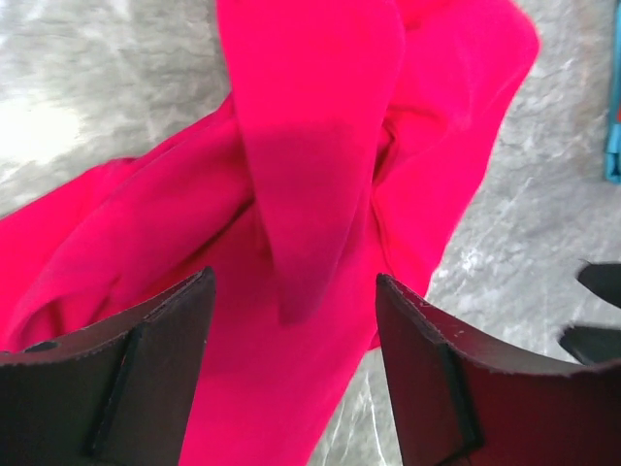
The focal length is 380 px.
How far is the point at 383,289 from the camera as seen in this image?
0.439 ft

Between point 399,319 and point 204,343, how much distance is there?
2.75 inches

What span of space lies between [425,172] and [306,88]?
0.361 feet

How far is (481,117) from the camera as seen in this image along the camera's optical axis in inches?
9.18

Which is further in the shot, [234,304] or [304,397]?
[304,397]

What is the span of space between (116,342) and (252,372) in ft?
0.42

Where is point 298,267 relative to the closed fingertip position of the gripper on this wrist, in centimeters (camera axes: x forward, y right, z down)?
(1.5, 0.1, -0.4)

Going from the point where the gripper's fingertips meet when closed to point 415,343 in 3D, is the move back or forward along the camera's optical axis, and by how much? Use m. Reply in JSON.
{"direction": "back", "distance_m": 0.056}

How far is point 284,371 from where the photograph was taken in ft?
0.66

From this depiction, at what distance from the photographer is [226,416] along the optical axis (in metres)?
0.19

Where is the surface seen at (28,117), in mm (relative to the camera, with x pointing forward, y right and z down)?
(161, -120, -50)

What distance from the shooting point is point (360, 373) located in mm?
271

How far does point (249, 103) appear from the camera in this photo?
0.524 feet

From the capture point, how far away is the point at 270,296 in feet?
0.62

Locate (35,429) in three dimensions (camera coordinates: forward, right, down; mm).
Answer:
(57, -42, 30)

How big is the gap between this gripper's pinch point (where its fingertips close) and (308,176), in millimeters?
46

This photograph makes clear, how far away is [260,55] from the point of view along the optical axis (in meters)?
0.16

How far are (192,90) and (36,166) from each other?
7.8 cm

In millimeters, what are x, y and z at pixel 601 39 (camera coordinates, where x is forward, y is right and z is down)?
(330, 256, -172)

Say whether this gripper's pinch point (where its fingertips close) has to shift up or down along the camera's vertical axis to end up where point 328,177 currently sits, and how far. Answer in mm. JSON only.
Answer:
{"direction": "up", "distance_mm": 43}

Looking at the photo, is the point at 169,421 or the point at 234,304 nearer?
the point at 169,421

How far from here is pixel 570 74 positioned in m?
0.32

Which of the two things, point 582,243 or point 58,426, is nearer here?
point 58,426

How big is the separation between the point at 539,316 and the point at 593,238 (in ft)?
0.34

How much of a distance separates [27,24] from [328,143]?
13.4 cm

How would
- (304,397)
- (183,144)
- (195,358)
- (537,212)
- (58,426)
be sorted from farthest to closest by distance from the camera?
1. (537,212)
2. (304,397)
3. (183,144)
4. (195,358)
5. (58,426)

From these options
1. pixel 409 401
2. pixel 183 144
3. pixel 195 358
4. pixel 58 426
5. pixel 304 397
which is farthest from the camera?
pixel 304 397
